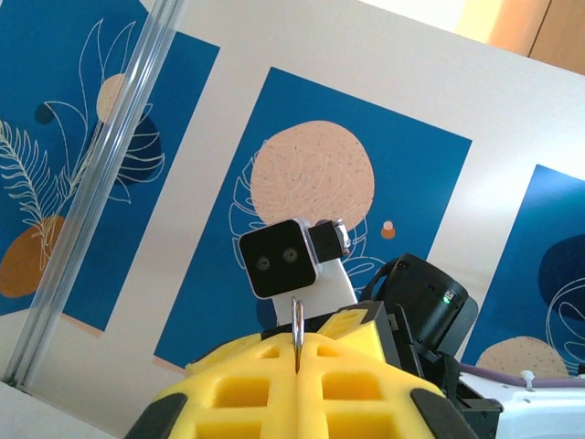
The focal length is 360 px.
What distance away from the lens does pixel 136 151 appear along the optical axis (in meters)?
0.73

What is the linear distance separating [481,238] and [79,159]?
2.508 feet

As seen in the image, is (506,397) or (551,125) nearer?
(506,397)

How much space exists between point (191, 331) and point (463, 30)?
2.977 ft

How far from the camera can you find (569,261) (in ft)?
2.14

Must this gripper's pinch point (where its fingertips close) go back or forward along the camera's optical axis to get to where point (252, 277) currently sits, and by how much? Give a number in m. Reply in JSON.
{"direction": "forward", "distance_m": 0.120}

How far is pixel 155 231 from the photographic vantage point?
2.351 ft

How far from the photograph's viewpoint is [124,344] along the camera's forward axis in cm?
70.9

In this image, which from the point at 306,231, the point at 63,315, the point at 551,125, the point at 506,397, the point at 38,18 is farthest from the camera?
the point at 63,315

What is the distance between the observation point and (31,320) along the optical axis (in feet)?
2.29

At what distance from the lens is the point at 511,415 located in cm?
27.7

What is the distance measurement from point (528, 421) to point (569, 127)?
602 millimetres

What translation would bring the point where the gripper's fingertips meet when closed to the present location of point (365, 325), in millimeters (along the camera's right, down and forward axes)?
(26, 5, 43)

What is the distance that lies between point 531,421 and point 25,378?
849 millimetres

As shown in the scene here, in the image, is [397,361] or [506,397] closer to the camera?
[397,361]

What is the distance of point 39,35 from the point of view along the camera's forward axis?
502 mm

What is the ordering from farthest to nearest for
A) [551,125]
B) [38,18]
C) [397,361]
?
[551,125]
[38,18]
[397,361]

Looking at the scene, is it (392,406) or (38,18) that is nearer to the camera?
(392,406)

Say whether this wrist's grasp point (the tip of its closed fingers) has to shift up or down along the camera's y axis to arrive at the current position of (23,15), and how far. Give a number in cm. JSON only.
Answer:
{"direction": "up", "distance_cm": 30.4}

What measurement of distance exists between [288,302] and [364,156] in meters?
0.53

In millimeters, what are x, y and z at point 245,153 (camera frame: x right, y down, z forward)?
(-94, -130, 711)

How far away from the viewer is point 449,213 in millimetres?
674

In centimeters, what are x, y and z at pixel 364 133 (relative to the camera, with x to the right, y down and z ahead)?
(13.7, -16.6, 69.4)

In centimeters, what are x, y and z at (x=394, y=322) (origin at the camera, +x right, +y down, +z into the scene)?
(5.6, 5.7, 19.7)

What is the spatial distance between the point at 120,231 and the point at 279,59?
47.0 cm

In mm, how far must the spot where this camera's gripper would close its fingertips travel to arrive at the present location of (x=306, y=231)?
120

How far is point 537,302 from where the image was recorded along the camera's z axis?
65.2 centimetres
